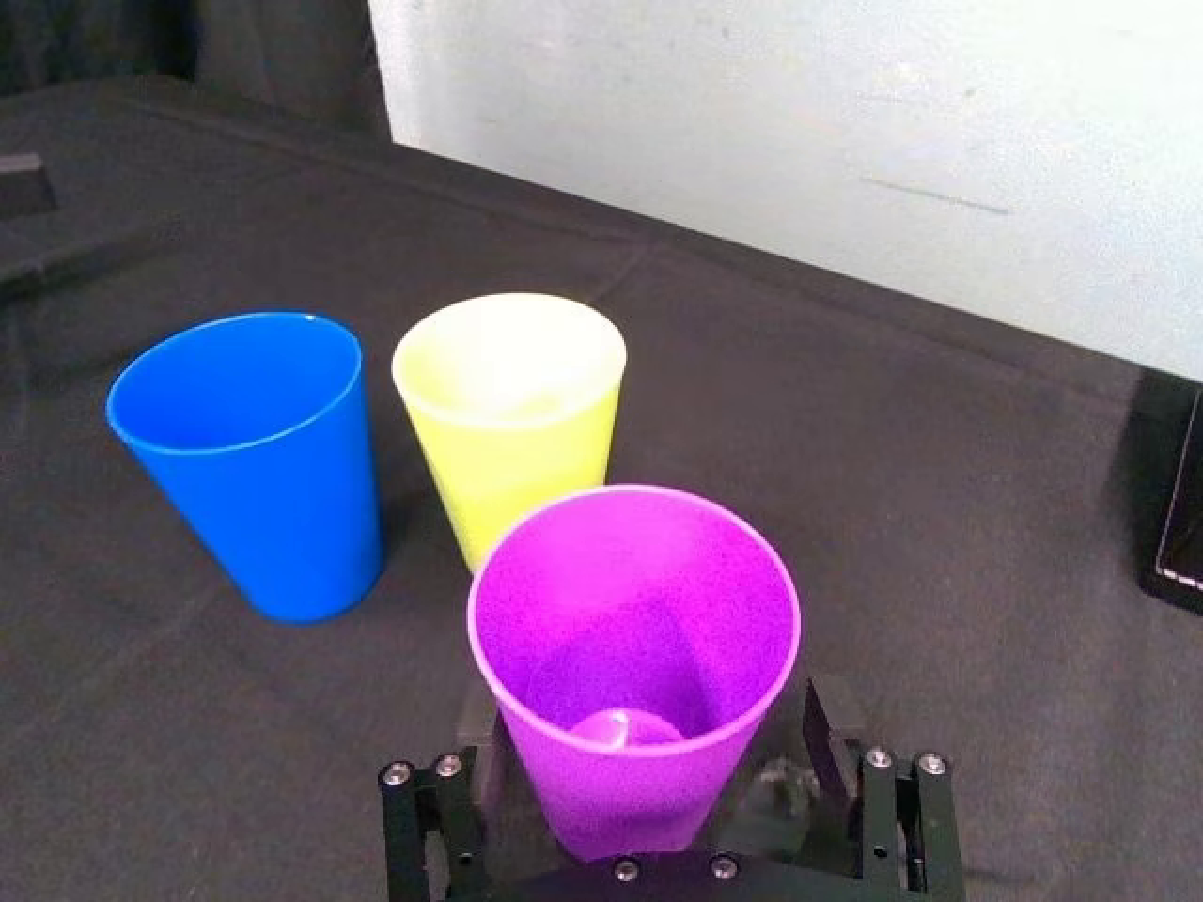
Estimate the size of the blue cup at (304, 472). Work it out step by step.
Actual size: about 9.1 cm
Edge pixels: (190, 329), (380, 567)
Size in pixels = sqrt((380 - 190)^2 + (567 - 329)^2) = 305 px
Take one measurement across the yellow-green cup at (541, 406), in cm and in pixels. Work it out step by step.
Actual size: about 5.7 cm
Edge pixels: (423, 453), (620, 375)
Size in pixels = sqrt((620 - 423)^2 + (453 - 375)^2) = 212 px
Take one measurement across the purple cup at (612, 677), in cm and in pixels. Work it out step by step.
Actual size: about 6.2 cm
Edge pixels: (506, 725), (796, 595)
Size in pixels = sqrt((796 - 506)^2 + (725 - 595)^2) = 318 px
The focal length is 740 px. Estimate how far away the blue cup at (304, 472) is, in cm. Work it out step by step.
Distance = focal length * actual size / size in pixels = 740 * 9.1 / 305 = 22.1 cm
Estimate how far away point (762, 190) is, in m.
0.687
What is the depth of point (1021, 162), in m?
0.550
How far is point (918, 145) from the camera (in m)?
0.585
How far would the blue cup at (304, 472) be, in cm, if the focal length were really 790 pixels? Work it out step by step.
Distance = focal length * actual size / size in pixels = 790 * 9.1 / 305 = 23.6 cm
